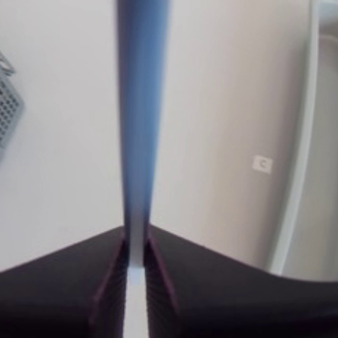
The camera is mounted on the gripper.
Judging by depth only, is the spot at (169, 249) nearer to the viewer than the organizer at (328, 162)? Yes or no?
yes

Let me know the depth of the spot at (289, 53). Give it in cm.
36.6 cm

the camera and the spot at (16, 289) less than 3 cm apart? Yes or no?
no

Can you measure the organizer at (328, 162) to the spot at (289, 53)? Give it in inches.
5.6 in

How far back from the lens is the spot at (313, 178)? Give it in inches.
12.2 in

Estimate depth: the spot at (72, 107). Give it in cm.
34.3 cm

